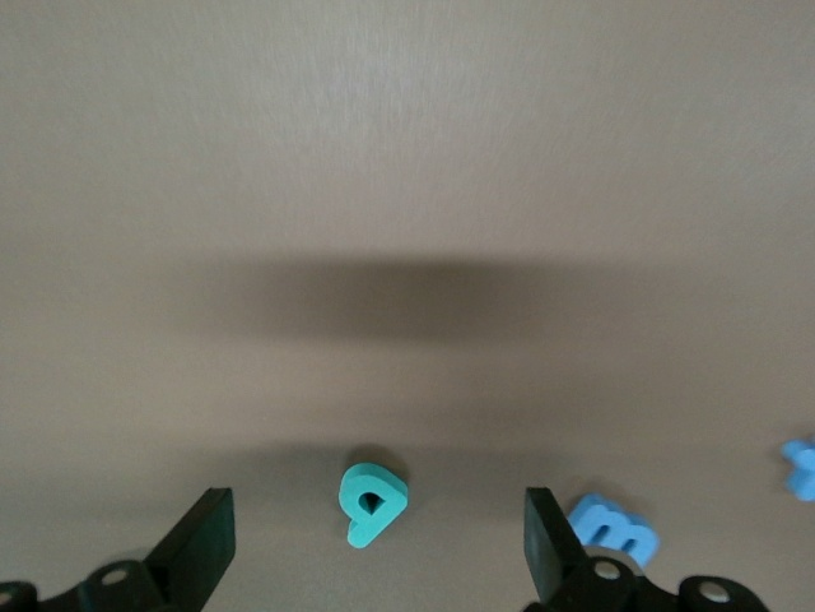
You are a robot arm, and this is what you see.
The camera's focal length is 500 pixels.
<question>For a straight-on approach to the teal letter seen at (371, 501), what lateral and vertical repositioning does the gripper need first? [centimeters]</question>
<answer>0.6 centimetres to the left and 1.7 centimetres down, then it's aligned.</answer>
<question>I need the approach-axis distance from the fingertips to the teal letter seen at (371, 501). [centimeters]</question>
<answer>Around 3.3 centimetres to go.</answer>
